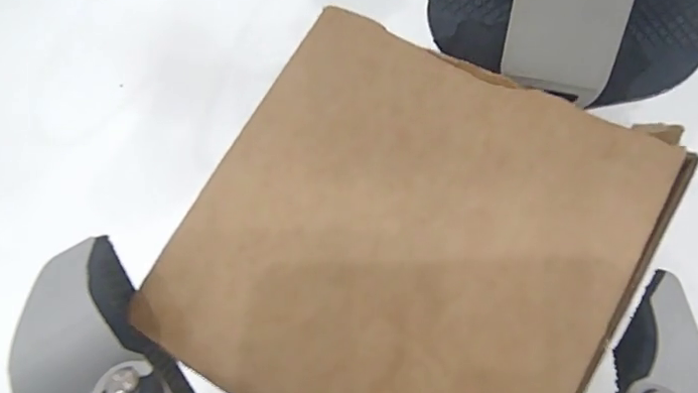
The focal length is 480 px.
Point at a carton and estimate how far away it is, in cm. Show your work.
Pixel: (412, 305)
Opposite edges: (223, 158), (602, 354)
Size in the image = √((602 − 223)² + (354 − 158)²) = 427 px
Actual size ≈ 7.8 cm
Depth = focal length × actual size / size in the image = 480 × 7.8 / 427 = 8.8 cm
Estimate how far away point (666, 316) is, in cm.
10.2
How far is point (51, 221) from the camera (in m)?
0.195
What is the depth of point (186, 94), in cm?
20.4
